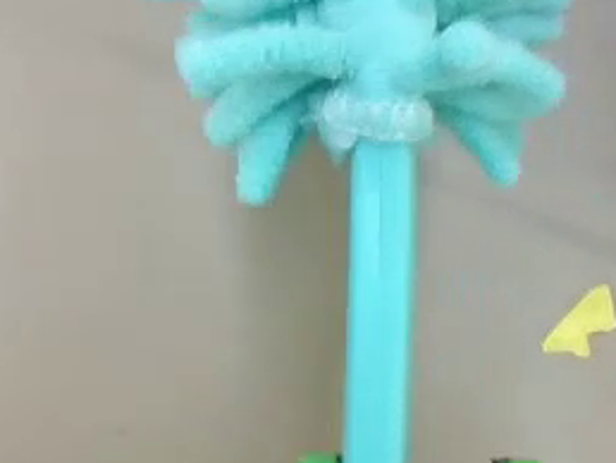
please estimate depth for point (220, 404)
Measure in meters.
0.367
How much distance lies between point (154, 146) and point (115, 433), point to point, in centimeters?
12.7
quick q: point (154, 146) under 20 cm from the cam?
Nope.
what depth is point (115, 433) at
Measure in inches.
14.6
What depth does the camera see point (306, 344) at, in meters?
0.364
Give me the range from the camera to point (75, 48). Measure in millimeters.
388
